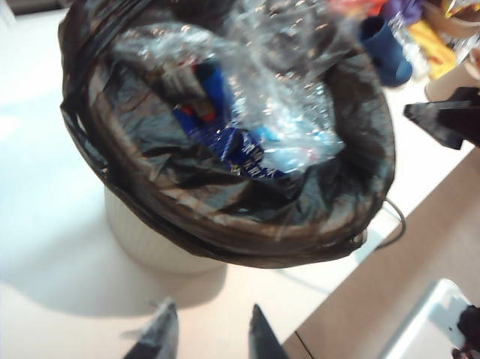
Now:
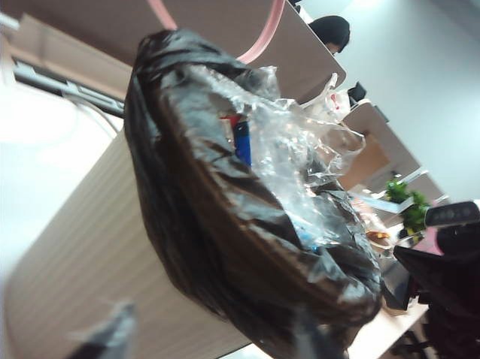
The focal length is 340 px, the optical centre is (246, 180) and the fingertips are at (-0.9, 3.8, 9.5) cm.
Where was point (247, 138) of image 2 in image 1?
[215, 75]
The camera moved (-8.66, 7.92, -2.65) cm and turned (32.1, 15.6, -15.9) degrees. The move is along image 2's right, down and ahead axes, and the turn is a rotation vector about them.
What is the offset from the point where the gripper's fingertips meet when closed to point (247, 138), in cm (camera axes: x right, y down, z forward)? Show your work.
In image 1: (215, 75)
Lens distortion: small
Without the rotation = (215, 75) rotated by (-32.1, -15.6, 15.9) degrees = (122, 250)
Disparity in x = 122 − 247 = -125 px
Pixels from centre = 122 − 246 = -124 px
Depth = (focal length × move right − pixels from centre × move ahead) / disparity = (340 × (-8.66) − (-124) × (-2.65)) / (-125) = (-2944.4 − 328.6) / (-125) = -3273 / (-125) = 26.2 cm
Right of the camera = (x − centre x) × depth / focal length = (247 − 246) × 26.2 / 340 = 0.1 cm
Down from the camera = (y − centre y) × depth / focal length = (138 − 180) × 26.2 / 340 = -3.2 cm
Offset = (right, down, depth) − fingertips = (0.1, -3.2, 26.2) − (-0.9, 3.8, 9.5) = (1.0, -7.0, 16.7) cm
Between the fingers? no
